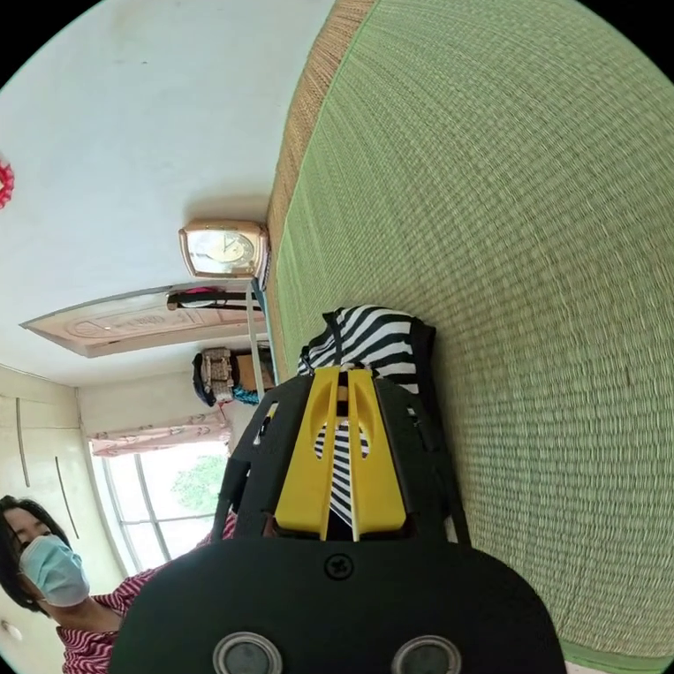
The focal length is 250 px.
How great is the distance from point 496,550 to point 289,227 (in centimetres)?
91.6

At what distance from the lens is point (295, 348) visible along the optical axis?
0.89m

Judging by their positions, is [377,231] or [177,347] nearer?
[377,231]

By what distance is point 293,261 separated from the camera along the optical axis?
78.6 centimetres

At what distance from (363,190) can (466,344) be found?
29.0cm

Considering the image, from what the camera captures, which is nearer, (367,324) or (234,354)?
(367,324)

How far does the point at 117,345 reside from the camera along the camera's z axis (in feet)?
7.30

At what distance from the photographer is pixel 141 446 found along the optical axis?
2.93m

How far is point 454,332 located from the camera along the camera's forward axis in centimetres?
21.9

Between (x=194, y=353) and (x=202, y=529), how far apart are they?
3.09 metres

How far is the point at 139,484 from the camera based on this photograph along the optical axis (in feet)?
9.55

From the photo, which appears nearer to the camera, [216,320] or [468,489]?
[468,489]

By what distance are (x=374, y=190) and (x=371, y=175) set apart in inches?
1.08

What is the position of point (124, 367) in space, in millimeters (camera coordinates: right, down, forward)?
(-2959, 296, 2677)

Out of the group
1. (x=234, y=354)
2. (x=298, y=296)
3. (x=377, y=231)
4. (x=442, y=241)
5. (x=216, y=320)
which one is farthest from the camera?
(x=234, y=354)

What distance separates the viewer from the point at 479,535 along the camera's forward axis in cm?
16.2

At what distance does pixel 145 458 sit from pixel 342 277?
466.3cm

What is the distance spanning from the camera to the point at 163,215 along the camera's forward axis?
3.151ft

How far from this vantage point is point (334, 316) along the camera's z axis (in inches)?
18.08

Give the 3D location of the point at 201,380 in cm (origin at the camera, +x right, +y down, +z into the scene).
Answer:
(-165.0, 48.2, 272.2)

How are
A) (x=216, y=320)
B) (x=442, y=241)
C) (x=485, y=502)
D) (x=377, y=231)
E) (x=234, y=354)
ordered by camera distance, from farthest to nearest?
(x=234, y=354) > (x=216, y=320) > (x=377, y=231) > (x=442, y=241) > (x=485, y=502)

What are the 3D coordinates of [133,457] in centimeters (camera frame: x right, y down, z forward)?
(-349.3, 188.0, 301.7)

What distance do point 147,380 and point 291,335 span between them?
12.265ft
